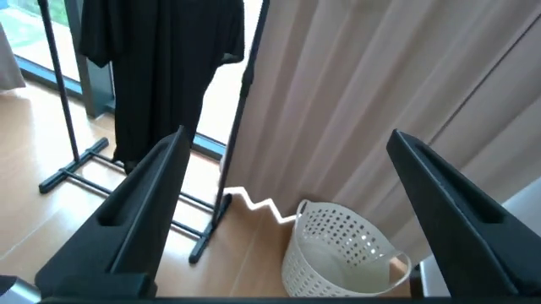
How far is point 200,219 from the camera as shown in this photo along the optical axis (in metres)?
1.296

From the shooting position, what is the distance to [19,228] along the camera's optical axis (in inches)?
41.17

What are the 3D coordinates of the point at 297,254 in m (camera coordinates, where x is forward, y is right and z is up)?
(0.997, 0.103, -0.380)

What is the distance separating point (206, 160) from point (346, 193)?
810 millimetres

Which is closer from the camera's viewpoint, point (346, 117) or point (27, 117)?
point (346, 117)

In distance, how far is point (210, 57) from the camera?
0.750 m

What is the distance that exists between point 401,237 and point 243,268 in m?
0.739

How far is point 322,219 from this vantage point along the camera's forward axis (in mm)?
1270

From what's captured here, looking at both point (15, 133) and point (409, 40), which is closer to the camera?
point (409, 40)

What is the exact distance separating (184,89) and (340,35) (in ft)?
1.649

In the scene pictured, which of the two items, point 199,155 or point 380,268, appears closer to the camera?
point 380,268

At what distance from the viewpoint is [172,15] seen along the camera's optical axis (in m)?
0.631

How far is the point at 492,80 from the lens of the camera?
74.6 centimetres

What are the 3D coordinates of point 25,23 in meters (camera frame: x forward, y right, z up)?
(1.539, -1.397, 0.734)

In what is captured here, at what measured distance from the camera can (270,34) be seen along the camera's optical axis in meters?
0.927

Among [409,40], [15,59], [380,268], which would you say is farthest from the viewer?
[15,59]

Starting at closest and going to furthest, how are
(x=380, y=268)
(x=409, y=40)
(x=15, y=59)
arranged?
1. (x=409, y=40)
2. (x=380, y=268)
3. (x=15, y=59)

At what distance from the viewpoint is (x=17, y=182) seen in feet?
3.851

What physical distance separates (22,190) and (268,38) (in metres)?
1.221

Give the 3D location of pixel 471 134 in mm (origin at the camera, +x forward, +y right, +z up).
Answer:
(853, 639, 52)

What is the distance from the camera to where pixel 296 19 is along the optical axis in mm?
866

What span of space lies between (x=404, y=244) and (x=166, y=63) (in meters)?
1.257

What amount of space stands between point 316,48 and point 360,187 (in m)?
0.599
